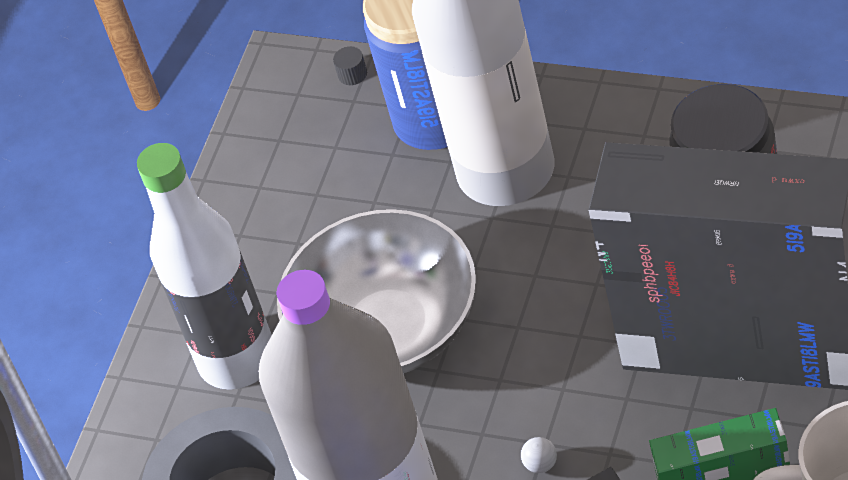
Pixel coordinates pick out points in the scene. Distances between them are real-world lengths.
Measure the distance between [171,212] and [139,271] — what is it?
3.340 feet

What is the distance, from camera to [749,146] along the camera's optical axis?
6.444ft

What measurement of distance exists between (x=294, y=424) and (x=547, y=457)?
0.261m

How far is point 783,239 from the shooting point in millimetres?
1878

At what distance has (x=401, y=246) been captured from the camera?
212.6cm

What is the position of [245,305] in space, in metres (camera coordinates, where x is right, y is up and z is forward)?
(-0.127, -0.047, 2.042)

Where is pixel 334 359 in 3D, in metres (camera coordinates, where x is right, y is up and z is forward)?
(-0.055, -0.074, 1.763)

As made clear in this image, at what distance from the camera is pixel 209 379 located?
2098 mm

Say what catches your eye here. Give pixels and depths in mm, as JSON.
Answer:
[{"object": "bowl", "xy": [396, 277], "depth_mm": 2128}, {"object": "bottle", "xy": [203, 274], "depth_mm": 1991}]

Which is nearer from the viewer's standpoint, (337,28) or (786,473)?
(786,473)

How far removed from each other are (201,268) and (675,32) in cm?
115.4

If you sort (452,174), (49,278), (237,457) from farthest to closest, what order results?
(49,278) → (452,174) → (237,457)

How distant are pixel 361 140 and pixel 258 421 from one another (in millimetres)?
298

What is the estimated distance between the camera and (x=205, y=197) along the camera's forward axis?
2.215m

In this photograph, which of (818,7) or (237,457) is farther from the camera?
(818,7)

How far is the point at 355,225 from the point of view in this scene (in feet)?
6.963

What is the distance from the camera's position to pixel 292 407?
70.14 inches

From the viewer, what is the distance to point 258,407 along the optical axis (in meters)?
2.084
